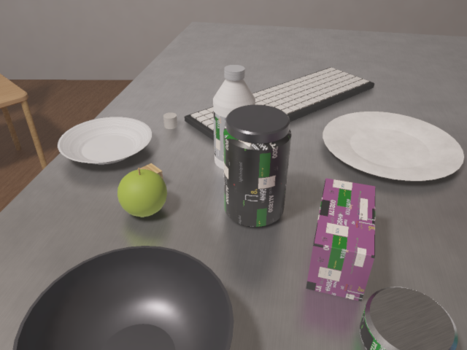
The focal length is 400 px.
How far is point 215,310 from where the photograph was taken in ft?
1.296

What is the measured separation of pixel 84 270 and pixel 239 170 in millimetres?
206

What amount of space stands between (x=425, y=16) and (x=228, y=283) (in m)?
3.063

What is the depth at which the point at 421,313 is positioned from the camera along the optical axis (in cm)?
39.2

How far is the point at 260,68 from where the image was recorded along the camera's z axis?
102.6 centimetres

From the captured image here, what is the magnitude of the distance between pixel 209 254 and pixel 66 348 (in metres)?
0.189

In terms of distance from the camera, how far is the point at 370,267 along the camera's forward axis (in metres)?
0.413

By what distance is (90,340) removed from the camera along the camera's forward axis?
398 mm

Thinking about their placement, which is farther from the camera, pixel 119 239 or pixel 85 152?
pixel 85 152

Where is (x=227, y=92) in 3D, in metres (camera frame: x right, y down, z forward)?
(-0.009, -0.120, 0.588)

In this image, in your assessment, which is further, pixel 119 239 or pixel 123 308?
pixel 119 239

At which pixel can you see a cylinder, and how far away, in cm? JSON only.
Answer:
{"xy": [170, 120], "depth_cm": 75.5}

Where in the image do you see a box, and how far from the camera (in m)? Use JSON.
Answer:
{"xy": [344, 240], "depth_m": 0.421}

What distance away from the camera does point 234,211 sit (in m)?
0.534

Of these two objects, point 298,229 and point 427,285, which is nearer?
point 427,285

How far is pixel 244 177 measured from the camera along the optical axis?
1.617 feet

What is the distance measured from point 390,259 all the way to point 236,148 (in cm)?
23.5

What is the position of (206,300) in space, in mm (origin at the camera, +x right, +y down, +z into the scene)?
(-27, 128, 407)

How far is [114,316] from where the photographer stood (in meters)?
0.420
